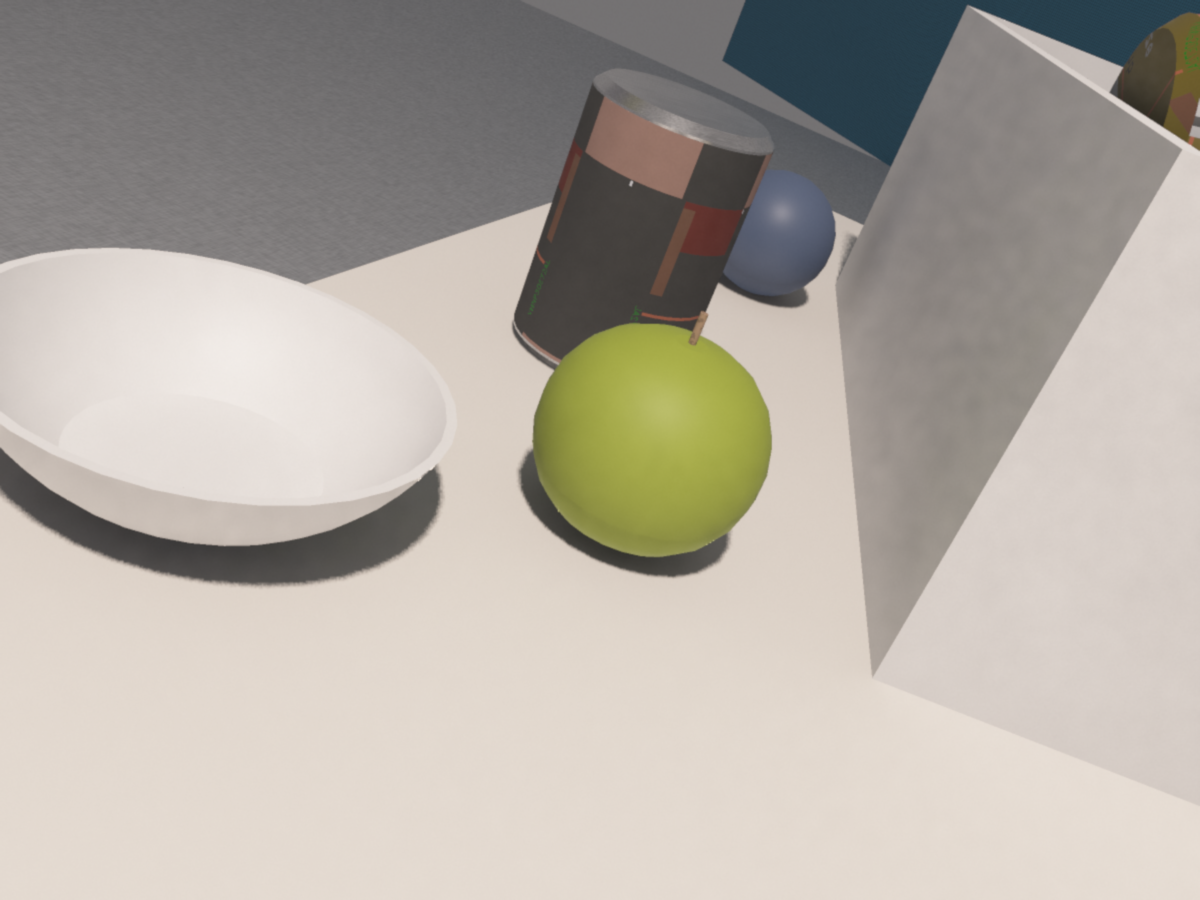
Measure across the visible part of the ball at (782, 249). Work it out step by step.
True size ≈ 6.2 cm
Edge pixels: (763, 294), (811, 182)
Size in pixels = √((811 − 763)² + (294 − 182)²) = 122 px
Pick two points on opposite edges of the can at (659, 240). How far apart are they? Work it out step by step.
True size ≈ 7.2 cm
Edge pixels: (551, 203), (726, 263)
Size in pixels = √((726 − 551)² + (263 − 203)²) = 185 px
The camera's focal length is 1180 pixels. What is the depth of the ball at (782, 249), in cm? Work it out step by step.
Distance from the camera = focal length × true size ÷ size in pixels = 1180 × 6.2 ÷ 122 = 60.0 cm
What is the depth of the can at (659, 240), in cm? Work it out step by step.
Distance from the camera = focal length × true size ÷ size in pixels = 1180 × 7.2 ÷ 185 = 45.9 cm
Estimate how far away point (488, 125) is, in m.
3.220
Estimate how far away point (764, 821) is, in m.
0.287
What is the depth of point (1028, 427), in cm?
31.6
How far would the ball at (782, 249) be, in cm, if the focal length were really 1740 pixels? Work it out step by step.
Distance from the camera = focal length × true size ÷ size in pixels = 1740 × 6.2 ÷ 122 = 88.4 cm
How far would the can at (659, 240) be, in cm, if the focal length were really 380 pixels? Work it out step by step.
Distance from the camera = focal length × true size ÷ size in pixels = 380 × 7.2 ÷ 185 = 14.8 cm
